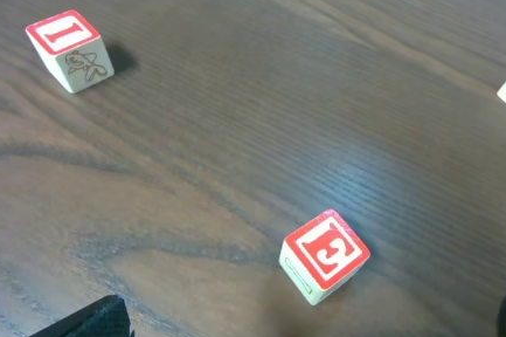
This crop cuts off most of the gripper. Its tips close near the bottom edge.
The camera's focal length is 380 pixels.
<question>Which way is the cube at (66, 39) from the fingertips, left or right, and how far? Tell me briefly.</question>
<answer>Approximately 138 mm to the left.</answer>
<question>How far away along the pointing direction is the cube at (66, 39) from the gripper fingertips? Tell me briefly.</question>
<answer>Approximately 155 mm.</answer>
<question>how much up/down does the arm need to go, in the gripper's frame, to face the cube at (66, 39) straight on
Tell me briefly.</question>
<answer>Should be 58 mm up.</answer>
